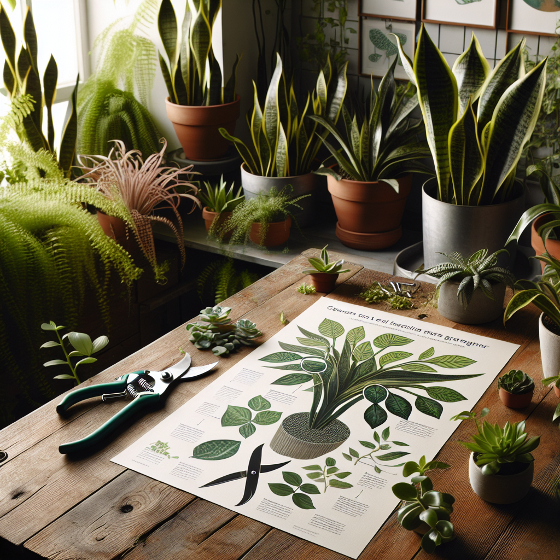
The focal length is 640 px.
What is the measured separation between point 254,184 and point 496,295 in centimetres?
104

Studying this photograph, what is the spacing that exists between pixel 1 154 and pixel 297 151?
93 cm

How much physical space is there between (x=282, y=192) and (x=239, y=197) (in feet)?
0.46

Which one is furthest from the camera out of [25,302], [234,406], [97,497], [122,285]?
[122,285]

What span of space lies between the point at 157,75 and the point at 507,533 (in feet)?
7.05

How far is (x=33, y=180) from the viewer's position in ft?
6.32

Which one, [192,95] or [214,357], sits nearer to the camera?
[214,357]

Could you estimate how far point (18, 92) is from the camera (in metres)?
2.05

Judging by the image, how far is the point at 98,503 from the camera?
0.87 meters

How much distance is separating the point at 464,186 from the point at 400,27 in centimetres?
83

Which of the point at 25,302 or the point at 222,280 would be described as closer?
the point at 25,302

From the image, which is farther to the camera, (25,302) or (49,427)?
(25,302)

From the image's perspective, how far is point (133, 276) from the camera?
1811mm

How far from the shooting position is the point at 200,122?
7.33 feet

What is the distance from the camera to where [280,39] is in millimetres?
2371

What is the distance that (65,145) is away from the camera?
2.11m

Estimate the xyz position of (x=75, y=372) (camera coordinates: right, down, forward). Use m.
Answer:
(-0.37, 0.17, 1.17)

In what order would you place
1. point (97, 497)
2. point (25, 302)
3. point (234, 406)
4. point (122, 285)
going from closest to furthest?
point (97, 497) → point (234, 406) → point (25, 302) → point (122, 285)

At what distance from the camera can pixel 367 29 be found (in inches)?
88.7

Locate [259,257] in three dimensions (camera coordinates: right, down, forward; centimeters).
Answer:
(-6, -7, 199)

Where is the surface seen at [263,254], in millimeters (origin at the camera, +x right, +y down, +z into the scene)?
(-52, -81, 2014)

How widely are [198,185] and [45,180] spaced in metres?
0.52

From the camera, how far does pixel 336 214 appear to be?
2322 millimetres
